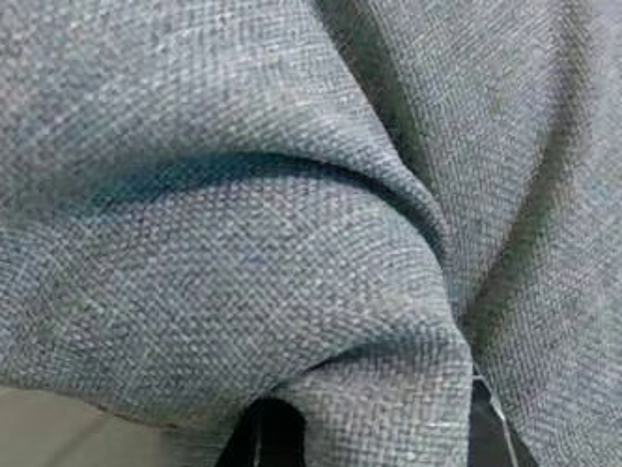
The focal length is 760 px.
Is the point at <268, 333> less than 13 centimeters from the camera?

yes

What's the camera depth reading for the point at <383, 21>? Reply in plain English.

From the viewpoint of this photo, the point at <383, 21> is 10.5 centimeters away.

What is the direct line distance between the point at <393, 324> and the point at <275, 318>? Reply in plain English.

The point at <275, 318> lies at a distance from the point at <393, 324> of about 1.1 centimeters.

